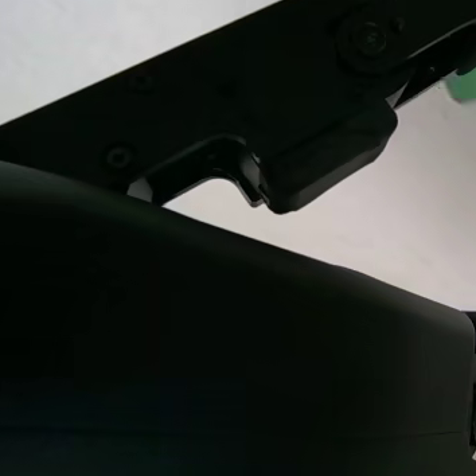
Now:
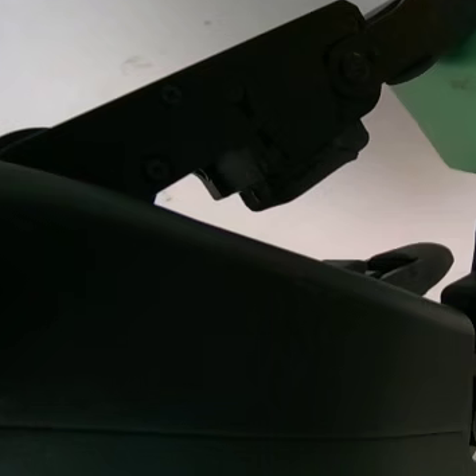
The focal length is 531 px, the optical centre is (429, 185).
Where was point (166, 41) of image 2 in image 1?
hidden
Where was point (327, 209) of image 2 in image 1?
[373, 184]
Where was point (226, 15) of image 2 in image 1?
out of view
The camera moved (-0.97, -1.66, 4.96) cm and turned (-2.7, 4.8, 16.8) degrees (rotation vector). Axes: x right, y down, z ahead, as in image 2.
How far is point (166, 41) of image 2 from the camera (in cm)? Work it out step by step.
Same point in image 1: hidden, so can't triangulate
Depth ≈ 21.7 cm
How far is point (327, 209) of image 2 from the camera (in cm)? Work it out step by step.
Same point in image 1: (373, 184)
Lens distortion: small
Corrected for the turn = (373, 184) rotated by (2.7, -4.8, -16.8) degrees = (327, 182)
Parallax in y = 182 - 209 = -27 px
Pixels from centre = 182 - 185 = -3 px
Depth = (focal length × move down - pixels from centre × move ahead) / parallax = (531 × (-1.66) - (-3) × 4.96) / (-27) = (-881.46 - (-14.88)) / (-27) = -866.58 / (-27) = 32.1 cm
